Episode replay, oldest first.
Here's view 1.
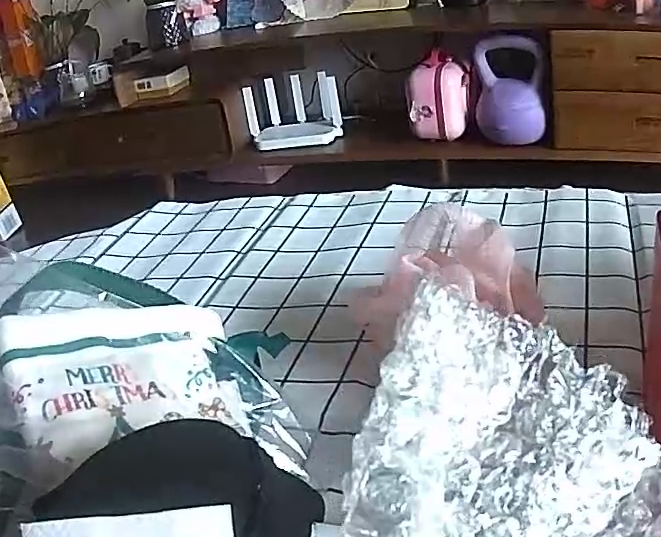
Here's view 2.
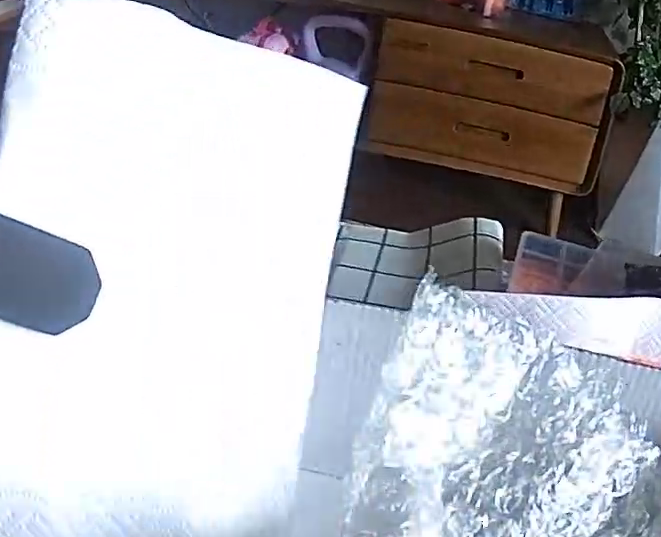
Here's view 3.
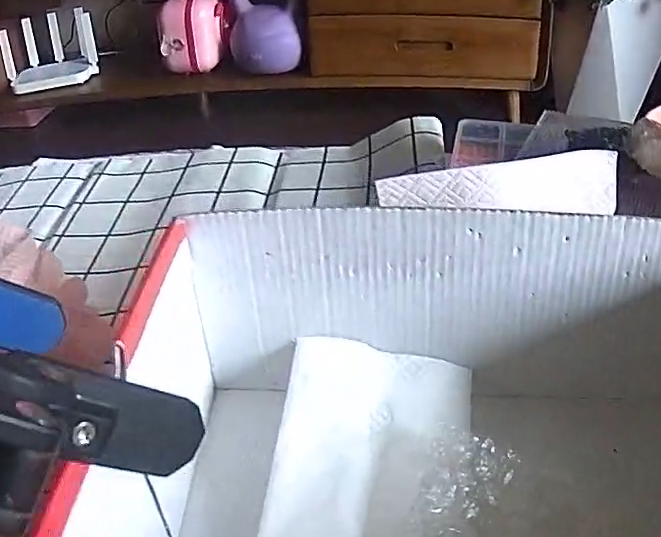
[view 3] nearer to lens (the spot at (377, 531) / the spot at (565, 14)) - The spot at (377, 531)
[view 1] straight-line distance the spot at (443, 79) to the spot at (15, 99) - 4.6 feet
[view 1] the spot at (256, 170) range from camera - 6.8 feet
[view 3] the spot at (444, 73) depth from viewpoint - 5.1 feet
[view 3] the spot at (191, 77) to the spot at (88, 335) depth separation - 4.3 feet
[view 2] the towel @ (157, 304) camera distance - 0.5 feet
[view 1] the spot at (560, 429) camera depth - 0.5 feet
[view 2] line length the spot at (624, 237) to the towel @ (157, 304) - 5.5 feet
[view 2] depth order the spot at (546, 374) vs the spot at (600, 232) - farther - The spot at (600, 232)
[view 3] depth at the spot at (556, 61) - 5.1 feet
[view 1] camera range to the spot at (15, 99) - 7.4 feet
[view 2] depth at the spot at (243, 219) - 0.5 feet
